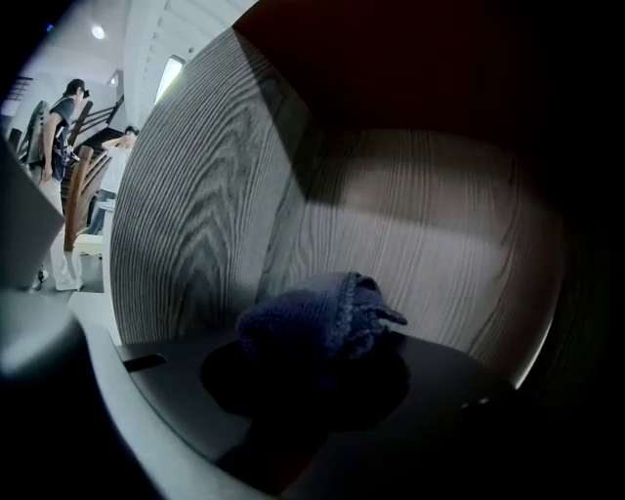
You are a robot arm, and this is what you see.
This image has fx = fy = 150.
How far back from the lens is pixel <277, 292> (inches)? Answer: Its depth is about 5.7 in.
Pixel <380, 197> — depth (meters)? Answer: It's about 0.112 m away.
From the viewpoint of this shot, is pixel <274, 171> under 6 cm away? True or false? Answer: false
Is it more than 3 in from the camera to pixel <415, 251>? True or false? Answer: true
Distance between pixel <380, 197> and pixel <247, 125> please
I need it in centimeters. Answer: The distance is about 11.1 cm.
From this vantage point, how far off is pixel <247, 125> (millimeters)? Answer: The depth is 75 mm.
